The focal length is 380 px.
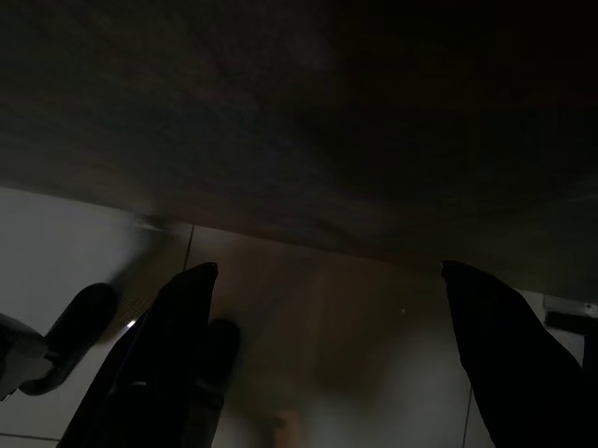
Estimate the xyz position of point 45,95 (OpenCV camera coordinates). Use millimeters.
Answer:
(-84, -39, 125)

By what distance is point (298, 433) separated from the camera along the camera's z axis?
65.1 cm

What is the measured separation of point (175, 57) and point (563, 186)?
0.118 meters

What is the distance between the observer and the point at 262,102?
4.05 inches

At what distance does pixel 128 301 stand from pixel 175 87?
2.047 ft

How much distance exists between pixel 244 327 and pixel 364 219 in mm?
495

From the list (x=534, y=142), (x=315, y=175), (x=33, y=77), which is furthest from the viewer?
(x=315, y=175)

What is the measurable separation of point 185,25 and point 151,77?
0.064 ft

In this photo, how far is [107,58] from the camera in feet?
0.303

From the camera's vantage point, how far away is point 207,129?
12.4cm

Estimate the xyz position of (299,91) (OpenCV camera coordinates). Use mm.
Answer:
(0, -31, 97)

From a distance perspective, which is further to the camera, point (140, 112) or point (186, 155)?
point (186, 155)

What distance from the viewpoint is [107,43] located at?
3.36 inches

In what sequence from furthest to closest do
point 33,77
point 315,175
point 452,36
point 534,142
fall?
point 315,175
point 33,77
point 534,142
point 452,36

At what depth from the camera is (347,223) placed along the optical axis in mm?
234

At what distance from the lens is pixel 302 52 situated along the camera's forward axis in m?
0.085

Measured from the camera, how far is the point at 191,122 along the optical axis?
0.395 feet

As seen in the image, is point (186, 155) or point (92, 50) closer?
point (92, 50)

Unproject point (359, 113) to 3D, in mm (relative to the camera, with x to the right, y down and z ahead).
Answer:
(15, -26, 99)

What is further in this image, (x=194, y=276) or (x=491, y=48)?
(x=194, y=276)

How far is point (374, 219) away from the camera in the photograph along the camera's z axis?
0.209 meters
